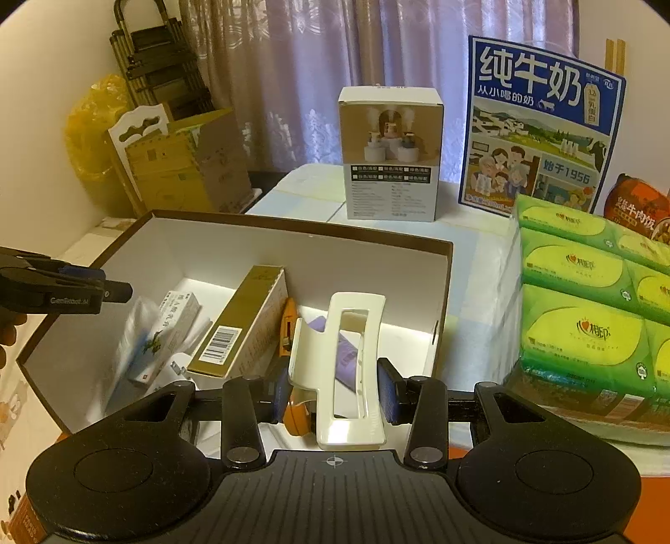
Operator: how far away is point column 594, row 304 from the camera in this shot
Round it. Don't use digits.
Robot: Nineteen centimetres
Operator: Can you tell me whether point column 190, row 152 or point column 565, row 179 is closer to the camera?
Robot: Point column 565, row 179
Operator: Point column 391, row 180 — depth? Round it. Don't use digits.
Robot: Forty-one centimetres
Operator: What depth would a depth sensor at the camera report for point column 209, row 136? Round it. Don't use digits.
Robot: Ninety-two centimetres
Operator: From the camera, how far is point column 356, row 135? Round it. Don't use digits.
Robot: Thirty-seven centimetres
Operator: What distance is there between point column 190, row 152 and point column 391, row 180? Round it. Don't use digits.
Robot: Seventy-nine centimetres
